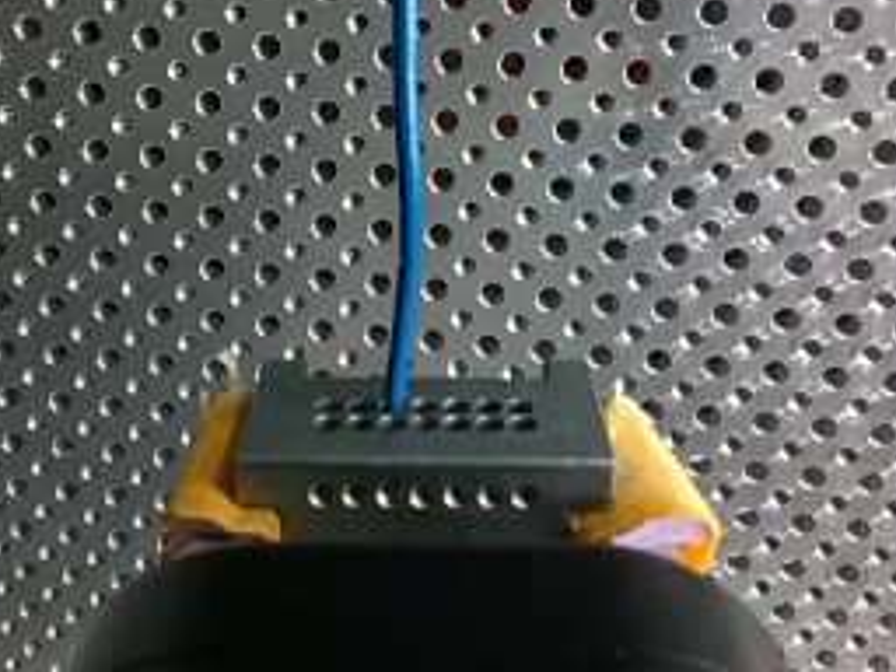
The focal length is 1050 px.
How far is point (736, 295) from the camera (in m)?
0.36
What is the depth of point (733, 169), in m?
0.34
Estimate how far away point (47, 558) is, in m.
0.43
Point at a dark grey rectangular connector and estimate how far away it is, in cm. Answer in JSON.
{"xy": [474, 470], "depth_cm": 11.2}
